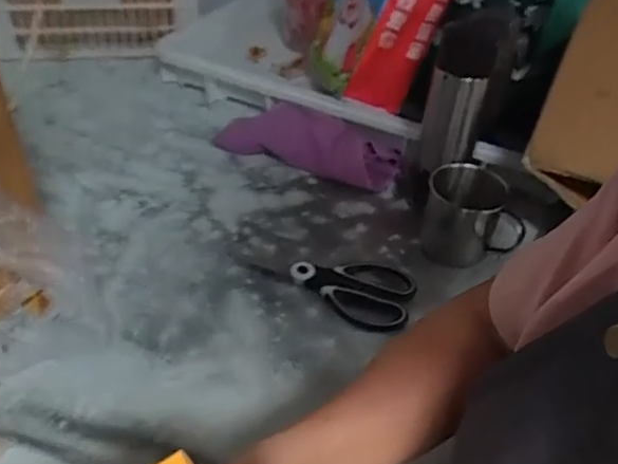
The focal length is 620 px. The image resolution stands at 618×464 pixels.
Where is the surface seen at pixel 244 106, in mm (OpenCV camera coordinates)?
(-95, -185, 905)

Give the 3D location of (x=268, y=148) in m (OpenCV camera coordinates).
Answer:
(-0.053, -0.109, 0.806)

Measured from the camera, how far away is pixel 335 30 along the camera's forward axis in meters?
0.804

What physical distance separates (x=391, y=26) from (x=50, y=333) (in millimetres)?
495

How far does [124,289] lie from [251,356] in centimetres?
16.9

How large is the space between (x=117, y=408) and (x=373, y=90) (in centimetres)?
48.7

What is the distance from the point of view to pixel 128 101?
924mm

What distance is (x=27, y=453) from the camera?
46.4cm

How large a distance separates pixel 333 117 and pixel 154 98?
31.3cm

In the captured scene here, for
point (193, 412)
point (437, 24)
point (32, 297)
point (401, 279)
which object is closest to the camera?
point (193, 412)

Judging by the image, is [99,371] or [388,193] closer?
[99,371]

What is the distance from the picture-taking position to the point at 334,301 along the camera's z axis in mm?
606

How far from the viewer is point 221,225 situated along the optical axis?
27.28 inches

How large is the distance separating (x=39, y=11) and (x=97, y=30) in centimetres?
9.5

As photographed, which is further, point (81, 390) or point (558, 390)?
point (81, 390)

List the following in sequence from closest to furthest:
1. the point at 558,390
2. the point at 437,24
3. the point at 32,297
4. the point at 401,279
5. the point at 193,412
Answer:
1. the point at 558,390
2. the point at 193,412
3. the point at 32,297
4. the point at 401,279
5. the point at 437,24

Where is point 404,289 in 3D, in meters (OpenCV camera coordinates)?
(0.096, 0.057, 0.622)

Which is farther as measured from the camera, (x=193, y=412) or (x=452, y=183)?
(x=452, y=183)

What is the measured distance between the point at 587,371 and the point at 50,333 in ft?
1.515

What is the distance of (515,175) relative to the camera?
28.33 inches

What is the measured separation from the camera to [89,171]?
0.776 metres

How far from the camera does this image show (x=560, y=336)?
0.290 meters

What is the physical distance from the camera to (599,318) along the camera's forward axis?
0.275 meters
